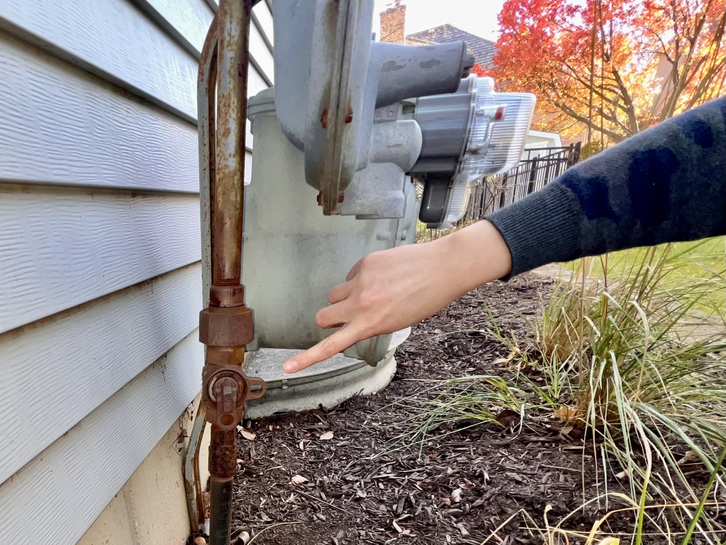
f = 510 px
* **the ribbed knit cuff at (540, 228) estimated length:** 0.084 m.
